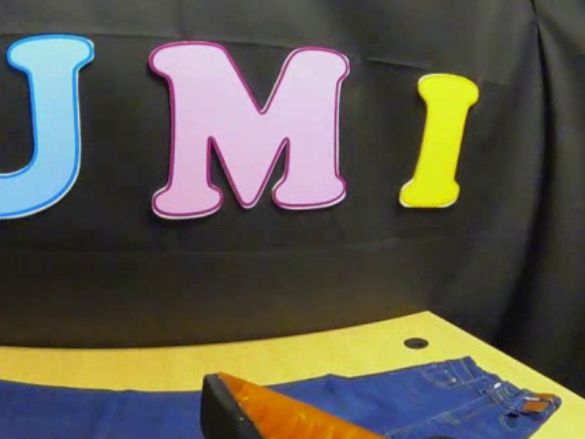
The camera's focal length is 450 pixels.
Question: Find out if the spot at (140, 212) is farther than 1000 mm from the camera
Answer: Nope

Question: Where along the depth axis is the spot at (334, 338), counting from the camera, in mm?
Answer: 890 mm

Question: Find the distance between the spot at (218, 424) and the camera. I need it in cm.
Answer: 12.6 cm

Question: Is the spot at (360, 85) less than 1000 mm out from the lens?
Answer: Yep

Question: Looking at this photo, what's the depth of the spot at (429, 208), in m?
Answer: 0.867 m

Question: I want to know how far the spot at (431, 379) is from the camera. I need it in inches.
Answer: 29.3 in

